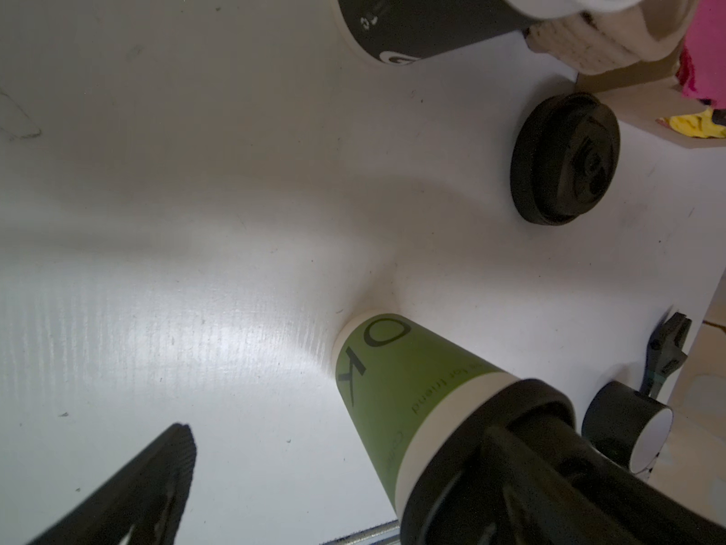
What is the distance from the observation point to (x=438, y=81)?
0.19 m

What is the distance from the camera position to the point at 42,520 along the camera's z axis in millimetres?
146

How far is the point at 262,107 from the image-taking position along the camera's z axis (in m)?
0.15

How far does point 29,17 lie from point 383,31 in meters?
0.14

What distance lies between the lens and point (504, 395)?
111 mm

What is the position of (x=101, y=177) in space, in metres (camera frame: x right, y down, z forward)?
(-0.115, -0.039, 0.124)

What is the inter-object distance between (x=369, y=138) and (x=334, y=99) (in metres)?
0.03

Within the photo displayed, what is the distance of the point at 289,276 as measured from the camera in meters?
0.18

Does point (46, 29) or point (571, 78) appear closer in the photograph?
point (46, 29)

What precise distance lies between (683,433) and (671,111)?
23.03 inches

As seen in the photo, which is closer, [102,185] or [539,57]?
[102,185]

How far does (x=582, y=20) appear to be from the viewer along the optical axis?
15.1 cm

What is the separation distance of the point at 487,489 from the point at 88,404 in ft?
0.60

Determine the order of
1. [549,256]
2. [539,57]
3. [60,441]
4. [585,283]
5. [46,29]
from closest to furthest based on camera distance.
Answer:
[46,29], [60,441], [539,57], [549,256], [585,283]

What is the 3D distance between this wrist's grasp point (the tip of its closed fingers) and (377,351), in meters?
0.07

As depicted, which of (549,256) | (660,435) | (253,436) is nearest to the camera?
(253,436)

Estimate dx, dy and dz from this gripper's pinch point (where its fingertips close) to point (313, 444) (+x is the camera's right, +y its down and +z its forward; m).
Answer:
(-0.028, 0.065, 0.123)

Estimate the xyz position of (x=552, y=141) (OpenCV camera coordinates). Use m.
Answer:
(0.128, -0.084, 0.219)

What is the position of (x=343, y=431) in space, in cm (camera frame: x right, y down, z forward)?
(-1.5, 11.1, 22.6)

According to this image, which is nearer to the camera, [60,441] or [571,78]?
[60,441]

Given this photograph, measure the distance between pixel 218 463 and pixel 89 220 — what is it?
151mm

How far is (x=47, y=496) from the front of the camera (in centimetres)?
14.4

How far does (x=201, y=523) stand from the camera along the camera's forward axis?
0.19 m

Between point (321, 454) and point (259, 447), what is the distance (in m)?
0.05

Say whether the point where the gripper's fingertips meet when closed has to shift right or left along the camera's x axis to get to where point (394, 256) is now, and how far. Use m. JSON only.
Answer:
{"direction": "right", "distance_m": 0.029}

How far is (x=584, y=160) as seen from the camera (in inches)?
8.94

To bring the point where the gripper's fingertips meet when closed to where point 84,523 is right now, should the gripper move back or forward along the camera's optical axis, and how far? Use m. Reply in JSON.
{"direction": "back", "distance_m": 0.039}
